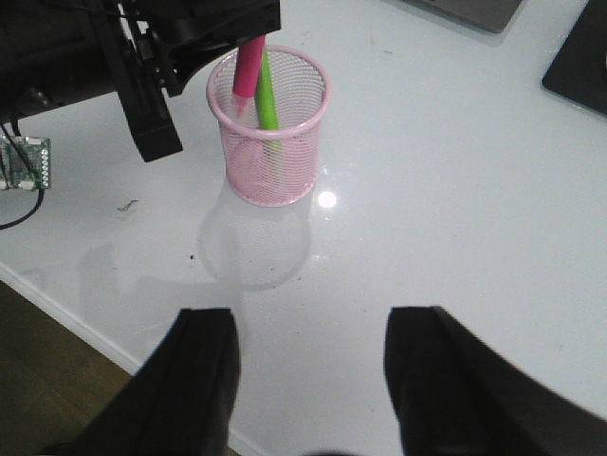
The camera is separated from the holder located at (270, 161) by 14 in.
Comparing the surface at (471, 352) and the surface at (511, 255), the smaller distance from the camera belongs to the surface at (471, 352).
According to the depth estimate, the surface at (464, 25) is 21 in from the camera.
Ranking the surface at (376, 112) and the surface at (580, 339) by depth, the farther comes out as the surface at (376, 112).
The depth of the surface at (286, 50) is 14 in.
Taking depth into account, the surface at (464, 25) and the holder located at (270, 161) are 13 in apart.
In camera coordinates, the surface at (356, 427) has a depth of 12 in.
